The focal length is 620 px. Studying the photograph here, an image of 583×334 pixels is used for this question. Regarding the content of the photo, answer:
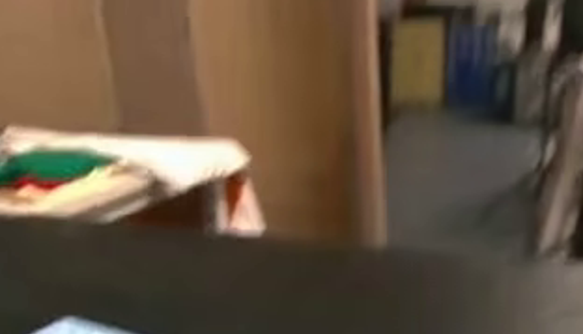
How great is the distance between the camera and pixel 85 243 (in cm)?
64.6

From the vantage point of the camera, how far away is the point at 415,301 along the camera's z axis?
1.468ft

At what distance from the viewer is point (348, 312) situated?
448 mm

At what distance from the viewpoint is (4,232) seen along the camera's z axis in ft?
2.315

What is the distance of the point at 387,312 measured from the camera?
439 mm

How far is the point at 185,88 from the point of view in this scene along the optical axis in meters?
1.525

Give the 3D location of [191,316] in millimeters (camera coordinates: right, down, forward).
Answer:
(-76, 116, 485)

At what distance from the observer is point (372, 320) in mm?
434

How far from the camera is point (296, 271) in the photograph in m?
0.520

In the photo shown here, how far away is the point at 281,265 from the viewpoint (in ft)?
1.754
